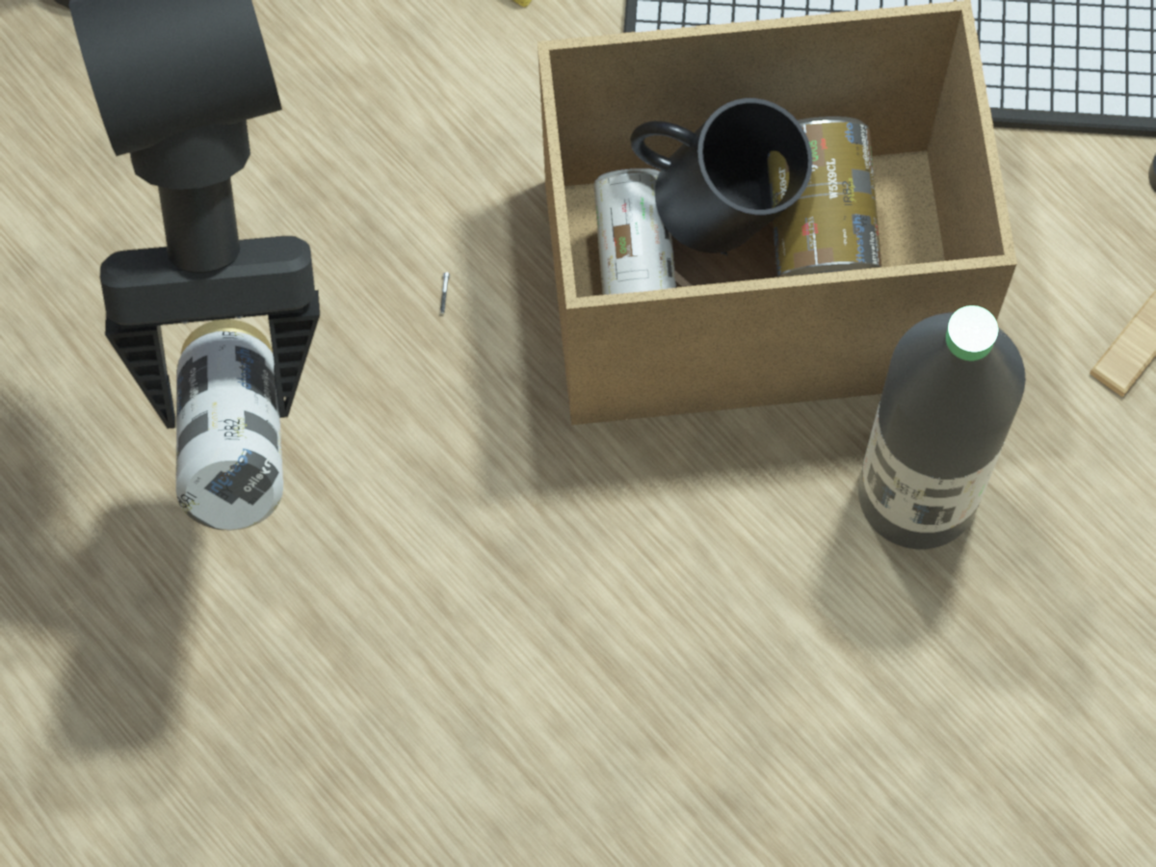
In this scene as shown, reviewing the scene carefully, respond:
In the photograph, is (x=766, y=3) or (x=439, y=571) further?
(x=766, y=3)

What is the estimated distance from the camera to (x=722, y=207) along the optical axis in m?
1.802

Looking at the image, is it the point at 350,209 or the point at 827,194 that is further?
the point at 350,209

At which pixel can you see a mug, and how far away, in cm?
(728, 169), 191.1 cm

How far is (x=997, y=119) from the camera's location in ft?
6.614

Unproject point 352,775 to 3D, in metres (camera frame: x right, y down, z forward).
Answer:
(-0.159, 0.241, 1.858)

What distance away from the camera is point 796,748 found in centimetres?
186.1

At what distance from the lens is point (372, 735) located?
1.868 m

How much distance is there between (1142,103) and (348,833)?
2.668ft

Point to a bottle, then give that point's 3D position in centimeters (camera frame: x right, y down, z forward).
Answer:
(940, 428), at (23.2, -0.3, 168.9)

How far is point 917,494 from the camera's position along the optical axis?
5.919 ft

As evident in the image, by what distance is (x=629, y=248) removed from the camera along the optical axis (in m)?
1.887

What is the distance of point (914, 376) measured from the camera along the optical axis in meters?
1.684

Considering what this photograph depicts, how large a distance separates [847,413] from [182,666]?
20.40 inches

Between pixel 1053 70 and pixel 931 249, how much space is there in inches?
6.92

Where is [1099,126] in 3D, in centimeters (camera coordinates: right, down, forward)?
(39.8, -23.4, 201.3)

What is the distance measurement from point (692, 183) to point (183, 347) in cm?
36.5

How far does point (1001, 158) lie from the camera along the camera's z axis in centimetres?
201.9

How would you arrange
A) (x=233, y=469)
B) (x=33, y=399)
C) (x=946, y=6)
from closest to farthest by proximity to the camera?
(x=233, y=469), (x=946, y=6), (x=33, y=399)
